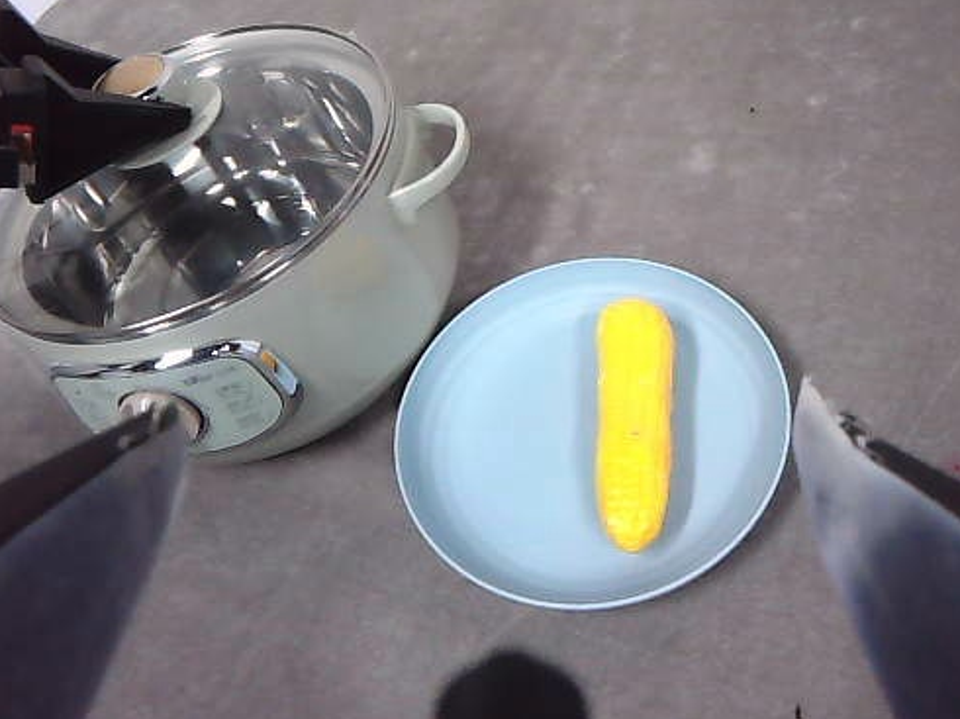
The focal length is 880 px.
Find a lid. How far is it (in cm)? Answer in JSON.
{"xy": [157, 239], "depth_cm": 53.9}
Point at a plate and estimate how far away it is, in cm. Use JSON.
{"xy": [496, 410], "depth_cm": 47.6}
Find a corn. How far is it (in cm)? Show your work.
Pixel: (631, 332)
Edge pixels: (634, 298), (634, 551)
Size in pixels = 551 - 298 = 253 px
Actual size: about 12.8 cm
Depth = focal length * actual size / size in pixels = 880 * 12.8 / 253 = 44.5 cm
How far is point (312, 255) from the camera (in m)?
0.410
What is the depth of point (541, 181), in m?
0.595
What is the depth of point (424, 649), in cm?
40.5
